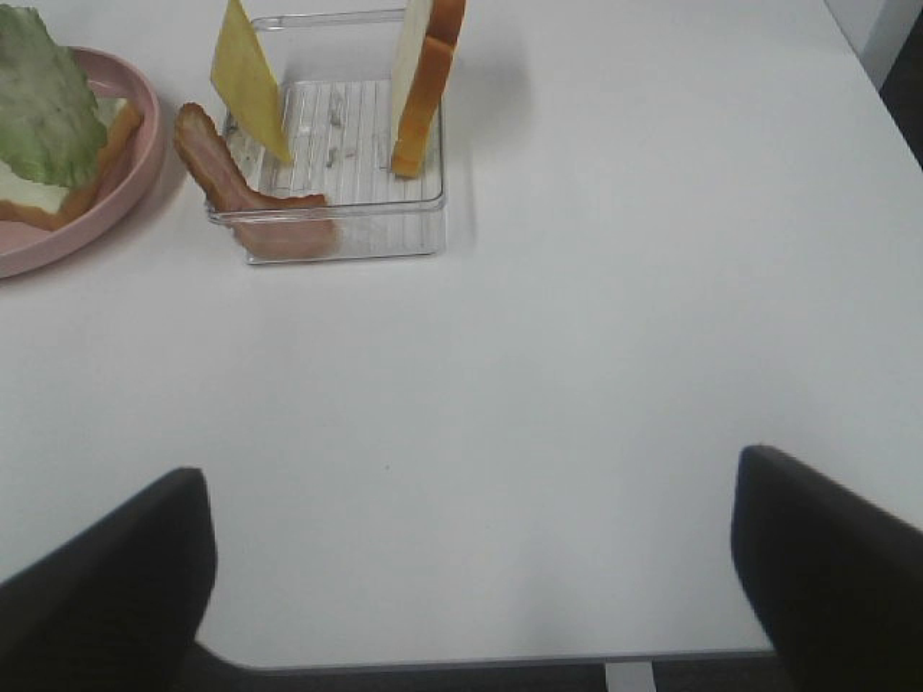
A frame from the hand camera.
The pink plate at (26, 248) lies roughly 15.4 inches from the fingertips.
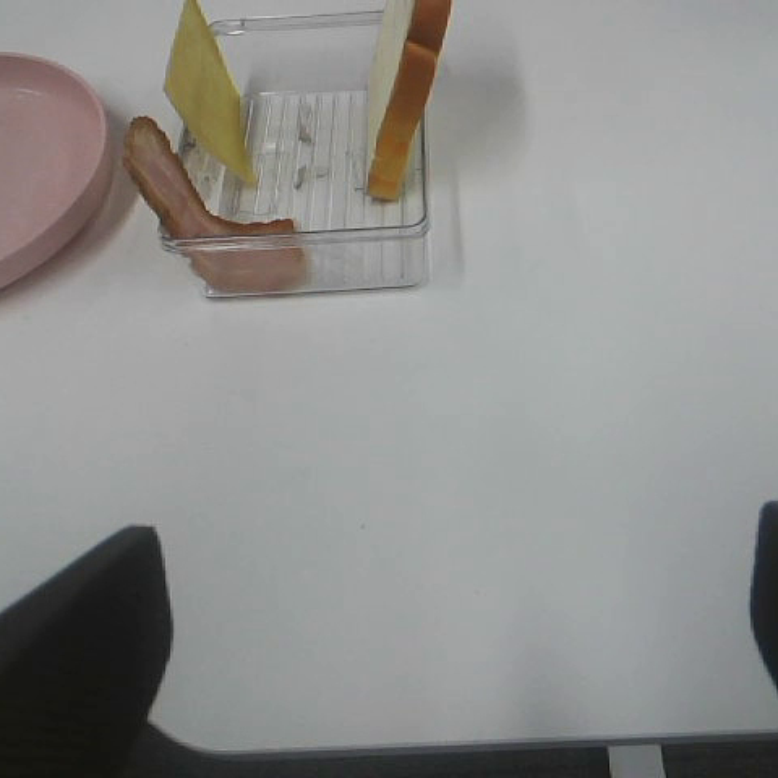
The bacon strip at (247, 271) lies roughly 12.9 inches from the fingertips.
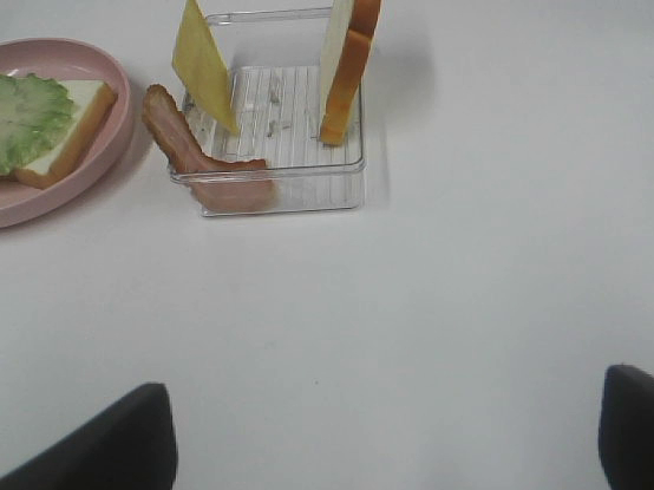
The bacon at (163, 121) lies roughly 12.8 inches from the fingertips.
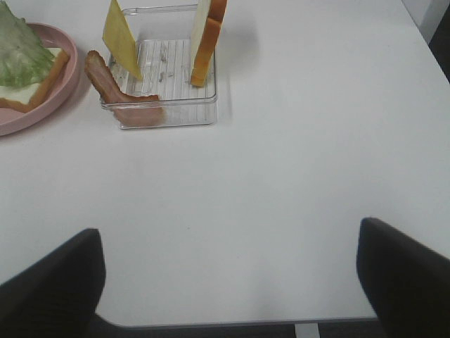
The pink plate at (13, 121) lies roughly 15.4 inches from the fingertips.
